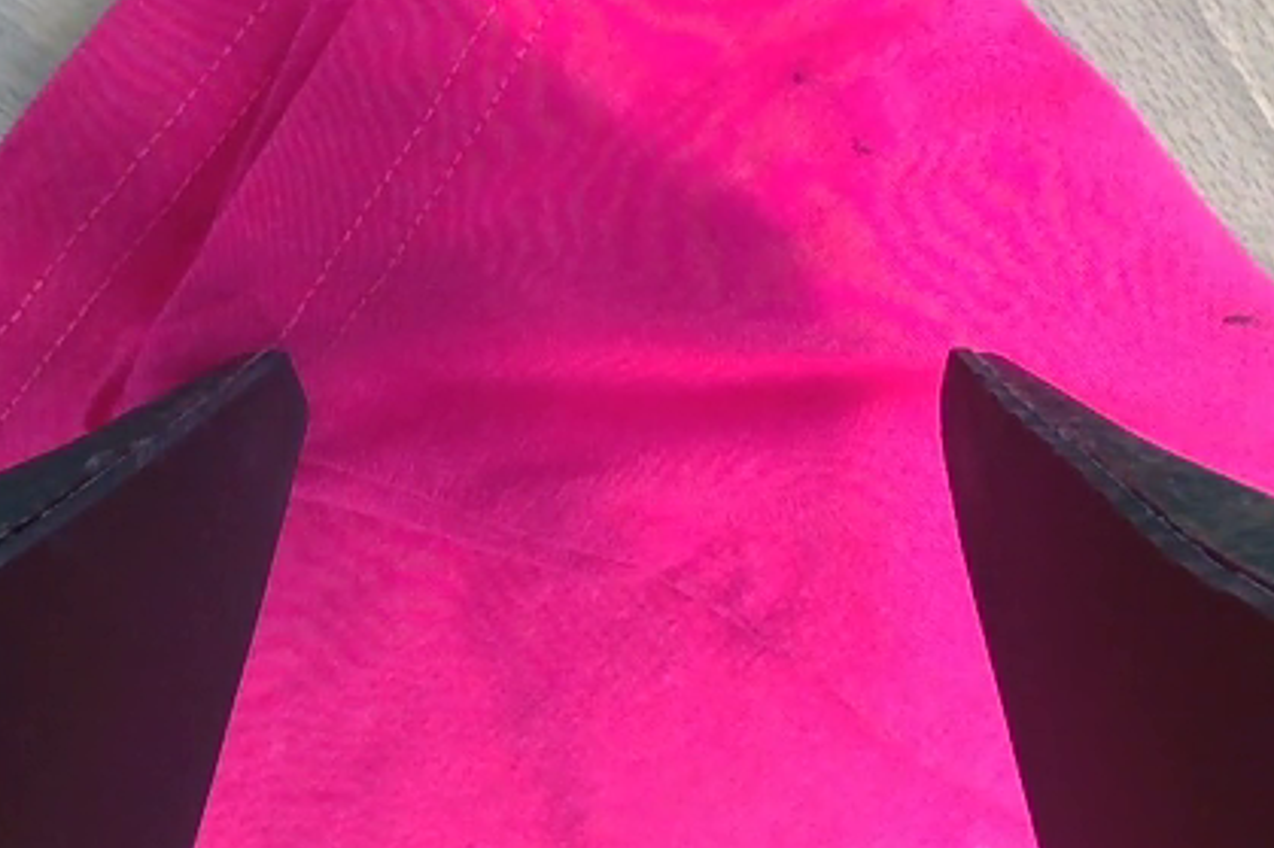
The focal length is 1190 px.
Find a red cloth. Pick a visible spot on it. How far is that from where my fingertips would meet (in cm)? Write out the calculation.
Where the fingertips would meet: at (618, 378), depth ≈ 14.9 cm
Red cloth: at (573, 92), depth ≈ 16.3 cm
Forward = object depth - fingertip depth = 16.3 - 14.9 = 1.4 cm
Right of the fingertips ≈ -0.7 cm
Down from the fingertips ≈ -3.7 cm
Distance = sqrt(forward^2 + right^2 + down^2) = sqrt(1.4^2 + (-0.7)^2 + (-3.7)^2) = 4.0 cm
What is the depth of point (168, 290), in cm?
15.3
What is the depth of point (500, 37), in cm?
15.8
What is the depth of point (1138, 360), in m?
0.21
